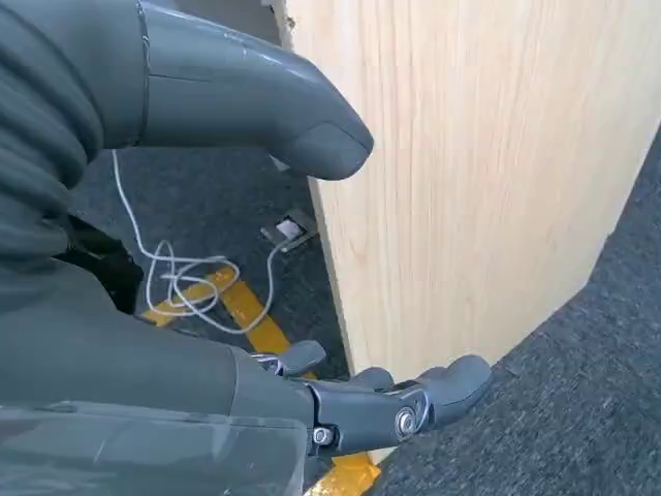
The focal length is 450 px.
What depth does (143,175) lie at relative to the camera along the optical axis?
1.368 metres

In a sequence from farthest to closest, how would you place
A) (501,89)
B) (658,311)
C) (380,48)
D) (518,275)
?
(658,311) > (518,275) > (501,89) > (380,48)

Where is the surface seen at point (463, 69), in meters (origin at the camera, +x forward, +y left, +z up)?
(0.338, -0.103, 0.138)

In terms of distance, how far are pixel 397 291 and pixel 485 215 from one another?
134 millimetres

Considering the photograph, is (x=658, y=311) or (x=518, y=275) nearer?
(x=518, y=275)

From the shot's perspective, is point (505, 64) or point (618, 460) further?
point (618, 460)

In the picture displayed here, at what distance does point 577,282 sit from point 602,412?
0.248 meters

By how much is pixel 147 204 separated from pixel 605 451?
1.208 metres

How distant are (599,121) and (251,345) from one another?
0.754m

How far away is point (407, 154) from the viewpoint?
35.5 centimetres

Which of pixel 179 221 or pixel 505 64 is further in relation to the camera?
pixel 179 221

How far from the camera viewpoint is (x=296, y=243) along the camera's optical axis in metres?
1.129

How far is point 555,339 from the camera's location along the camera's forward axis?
2.706 feet

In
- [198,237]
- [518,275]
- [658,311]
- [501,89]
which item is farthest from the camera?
[198,237]

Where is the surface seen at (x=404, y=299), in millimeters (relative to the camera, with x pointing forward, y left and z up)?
(479, -81, -55)

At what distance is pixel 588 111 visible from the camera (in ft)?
1.595

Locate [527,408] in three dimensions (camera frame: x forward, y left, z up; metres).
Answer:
(0.743, -0.343, -0.280)

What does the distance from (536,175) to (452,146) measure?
0.579ft

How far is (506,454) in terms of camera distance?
698mm

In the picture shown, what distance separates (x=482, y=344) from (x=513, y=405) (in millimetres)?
143

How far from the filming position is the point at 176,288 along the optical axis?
1065 millimetres

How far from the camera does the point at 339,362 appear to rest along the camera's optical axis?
90.0cm

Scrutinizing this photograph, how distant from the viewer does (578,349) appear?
80.7 cm
